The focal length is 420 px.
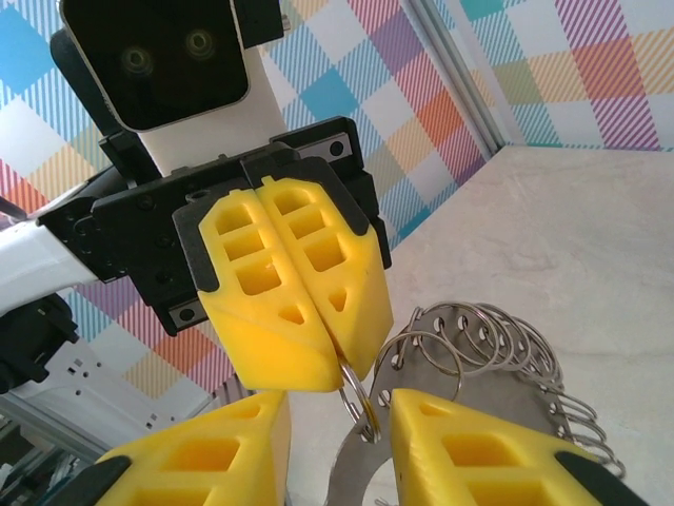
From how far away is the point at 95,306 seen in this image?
2.362 feet

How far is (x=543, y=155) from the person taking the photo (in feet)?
2.456

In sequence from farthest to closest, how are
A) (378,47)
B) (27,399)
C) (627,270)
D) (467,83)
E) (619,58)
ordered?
1. (467,83)
2. (378,47)
3. (619,58)
4. (627,270)
5. (27,399)

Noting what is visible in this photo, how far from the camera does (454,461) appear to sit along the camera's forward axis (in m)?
0.072

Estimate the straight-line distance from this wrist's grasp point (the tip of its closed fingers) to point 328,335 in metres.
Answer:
0.017

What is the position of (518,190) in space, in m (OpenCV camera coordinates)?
(0.326, -0.112, 0.720)

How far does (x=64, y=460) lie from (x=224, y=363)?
632 mm

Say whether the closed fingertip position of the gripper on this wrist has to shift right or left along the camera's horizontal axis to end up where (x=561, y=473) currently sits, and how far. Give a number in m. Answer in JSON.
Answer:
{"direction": "right", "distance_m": 0.031}

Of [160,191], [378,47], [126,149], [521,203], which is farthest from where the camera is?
[378,47]

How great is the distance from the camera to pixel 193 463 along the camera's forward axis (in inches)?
2.88

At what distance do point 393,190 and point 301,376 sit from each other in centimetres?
79.9

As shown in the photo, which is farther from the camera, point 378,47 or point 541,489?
point 378,47

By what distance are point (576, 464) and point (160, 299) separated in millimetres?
142

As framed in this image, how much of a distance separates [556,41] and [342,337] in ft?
2.321

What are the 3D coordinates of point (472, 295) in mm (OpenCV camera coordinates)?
(205, 60, 603)

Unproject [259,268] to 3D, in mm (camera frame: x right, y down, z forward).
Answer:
(-19, 4, 109)

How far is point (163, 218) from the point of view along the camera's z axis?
0.142m

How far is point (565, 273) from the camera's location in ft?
1.741

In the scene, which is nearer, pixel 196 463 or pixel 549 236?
pixel 196 463

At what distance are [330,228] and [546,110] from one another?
76.7cm

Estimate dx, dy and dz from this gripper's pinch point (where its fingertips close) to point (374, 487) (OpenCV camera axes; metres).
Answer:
(0.047, 0.233, 0.381)

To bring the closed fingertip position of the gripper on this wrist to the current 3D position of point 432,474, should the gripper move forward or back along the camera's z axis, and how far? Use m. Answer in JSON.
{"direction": "back", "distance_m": 0.034}

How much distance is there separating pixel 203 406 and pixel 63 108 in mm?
590

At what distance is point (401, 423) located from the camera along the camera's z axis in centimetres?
7.8

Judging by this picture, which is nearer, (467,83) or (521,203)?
(521,203)

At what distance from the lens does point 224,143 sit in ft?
0.478

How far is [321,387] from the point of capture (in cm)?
9.8
